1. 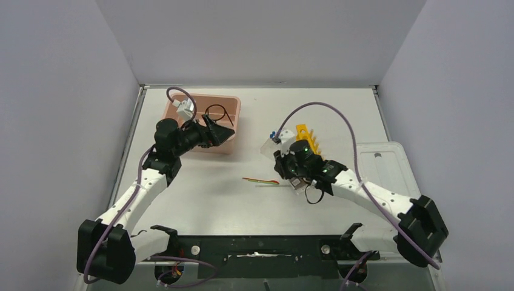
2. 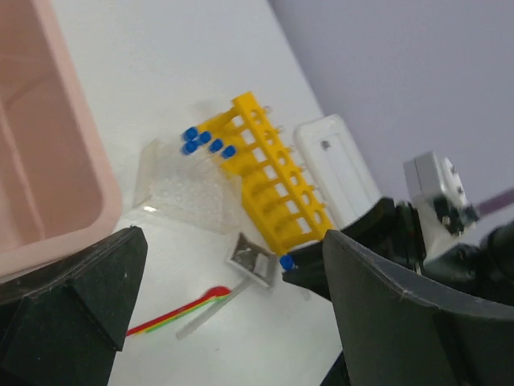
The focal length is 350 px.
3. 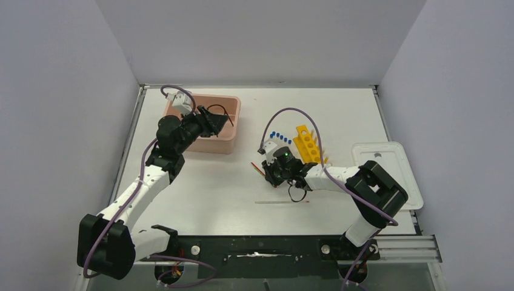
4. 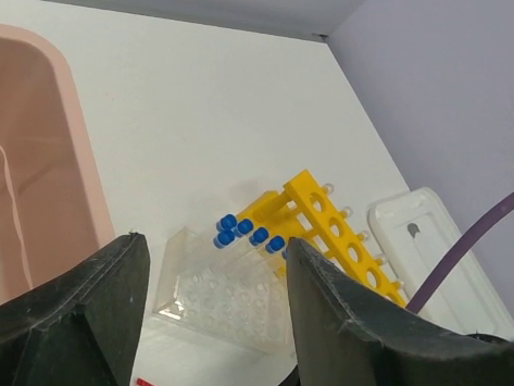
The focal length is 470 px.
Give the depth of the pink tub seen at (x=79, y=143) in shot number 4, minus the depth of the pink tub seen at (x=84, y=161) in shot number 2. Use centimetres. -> 5.7
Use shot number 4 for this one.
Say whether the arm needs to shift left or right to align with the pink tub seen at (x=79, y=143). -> left
